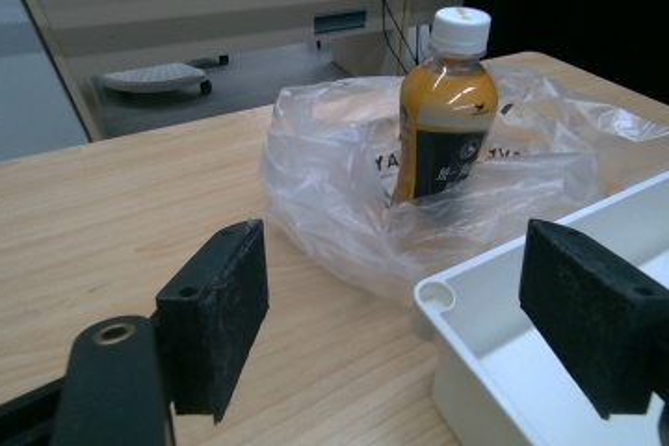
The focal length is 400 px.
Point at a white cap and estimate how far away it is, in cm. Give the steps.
Pixel: (461, 23)
Edges: (432, 31), (489, 31)
Size in the image = 489 - 432 = 57 px
True size ≈ 3.0 cm
Depth = focal length * true size / size in the image = 400 * 3.0 / 57 = 21.1 cm
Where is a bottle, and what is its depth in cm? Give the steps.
Pixel: (446, 91)
Edges: (399, 103), (496, 110)
Size in the image = sqrt((496 - 399)^2 + (110 - 103)^2) = 97 px
True size ≈ 5.5 cm
Depth = focal length * true size / size in the image = 400 * 5.5 / 97 = 22.7 cm
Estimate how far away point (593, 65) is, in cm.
134.7
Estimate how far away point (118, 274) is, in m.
0.286
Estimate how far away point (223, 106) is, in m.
1.735
